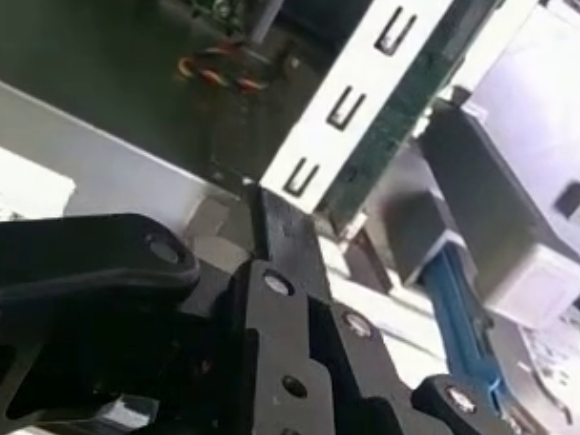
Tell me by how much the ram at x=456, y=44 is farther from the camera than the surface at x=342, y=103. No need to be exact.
Roughly 4 inches farther from the camera.

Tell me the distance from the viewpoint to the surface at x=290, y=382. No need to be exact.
Depth: 4 inches.

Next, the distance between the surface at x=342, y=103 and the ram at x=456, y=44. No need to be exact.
It's about 4 inches.

